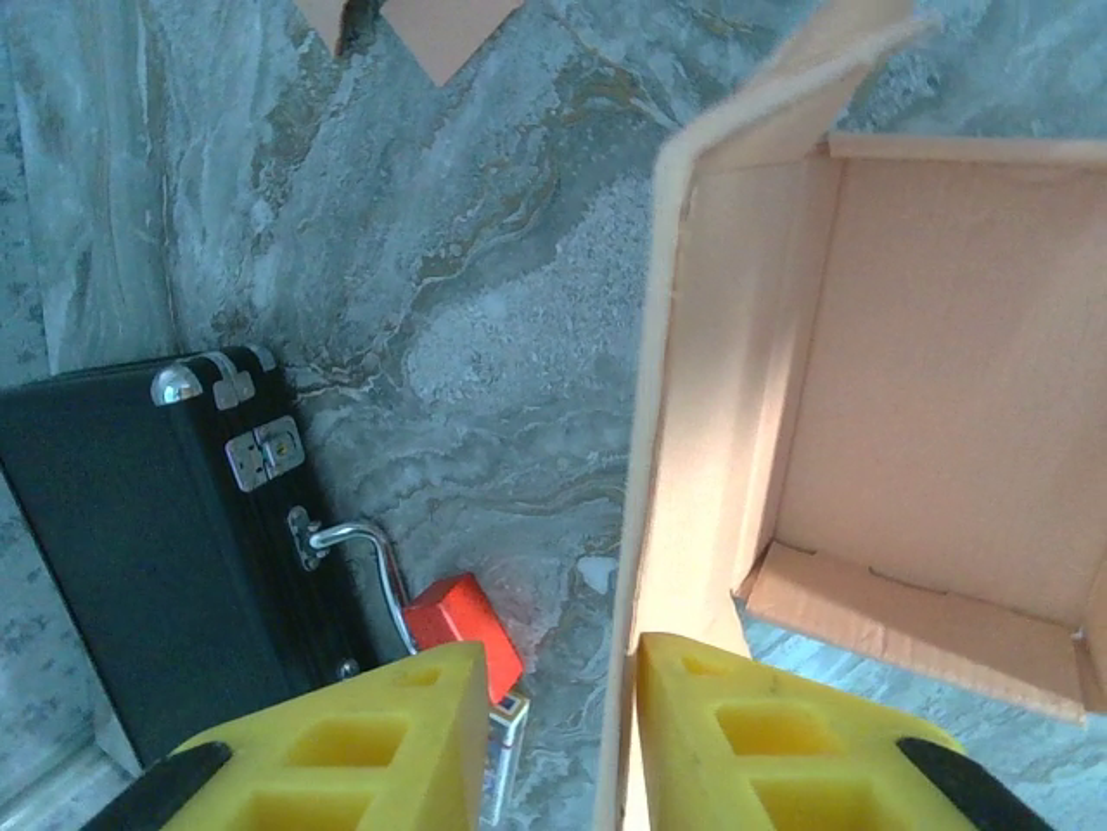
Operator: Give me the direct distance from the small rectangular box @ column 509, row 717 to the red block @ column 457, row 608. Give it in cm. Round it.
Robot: 7 cm
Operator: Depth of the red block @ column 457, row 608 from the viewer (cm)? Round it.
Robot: 33 cm
